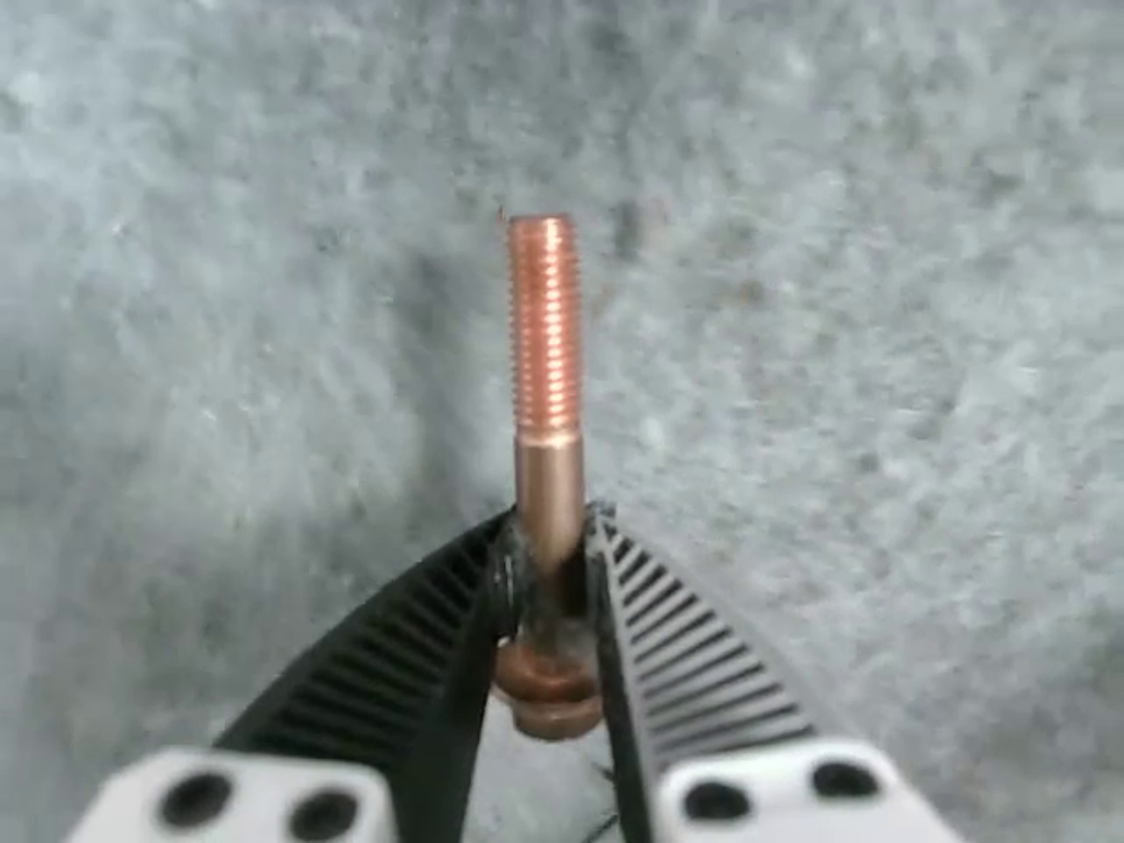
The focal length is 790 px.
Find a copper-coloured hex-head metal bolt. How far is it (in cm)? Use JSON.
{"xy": [548, 684], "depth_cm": 12.4}
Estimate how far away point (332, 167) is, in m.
0.129
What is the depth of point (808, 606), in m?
0.157
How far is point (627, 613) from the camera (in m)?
0.103
